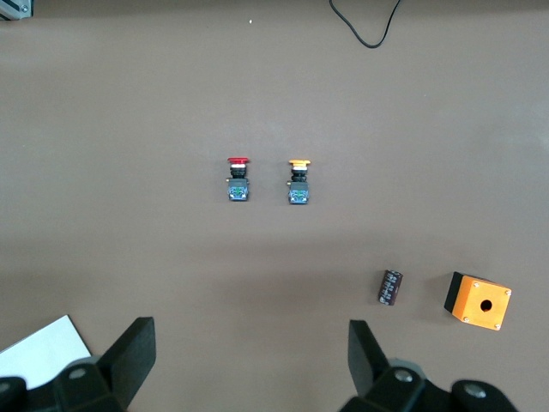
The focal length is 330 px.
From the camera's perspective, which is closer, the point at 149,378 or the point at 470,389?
the point at 470,389

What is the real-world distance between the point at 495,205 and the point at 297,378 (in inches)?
20.22

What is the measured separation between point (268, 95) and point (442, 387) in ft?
2.192

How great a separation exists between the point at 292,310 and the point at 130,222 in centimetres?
35.6

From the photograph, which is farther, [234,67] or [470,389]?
[234,67]

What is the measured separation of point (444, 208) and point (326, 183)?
23.2cm

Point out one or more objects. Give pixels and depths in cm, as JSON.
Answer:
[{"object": "red button", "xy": [238, 178], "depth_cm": 61.6}]

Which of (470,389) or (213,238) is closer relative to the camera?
(470,389)

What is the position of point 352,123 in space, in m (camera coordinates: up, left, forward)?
(0.158, -0.143, 0.621)

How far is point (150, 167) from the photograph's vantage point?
2.067ft

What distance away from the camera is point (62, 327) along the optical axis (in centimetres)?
62.0

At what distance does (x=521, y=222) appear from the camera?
2.078 feet

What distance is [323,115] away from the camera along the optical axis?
2.036ft

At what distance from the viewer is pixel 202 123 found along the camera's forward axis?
0.623 metres

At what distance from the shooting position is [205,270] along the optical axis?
644 mm

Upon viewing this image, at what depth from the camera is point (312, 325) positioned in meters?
0.651

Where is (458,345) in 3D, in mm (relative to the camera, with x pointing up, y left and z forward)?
(-274, -361, 653)

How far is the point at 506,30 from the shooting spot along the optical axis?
60.7 centimetres
